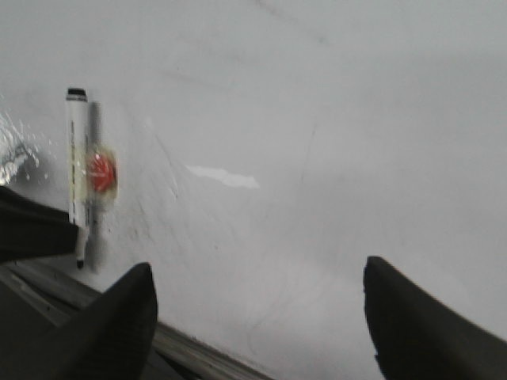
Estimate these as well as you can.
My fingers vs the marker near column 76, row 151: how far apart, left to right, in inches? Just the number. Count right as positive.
-5.8
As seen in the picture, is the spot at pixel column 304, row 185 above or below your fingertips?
above
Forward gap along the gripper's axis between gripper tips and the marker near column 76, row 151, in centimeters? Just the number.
21.6
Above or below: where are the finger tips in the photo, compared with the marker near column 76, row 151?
below
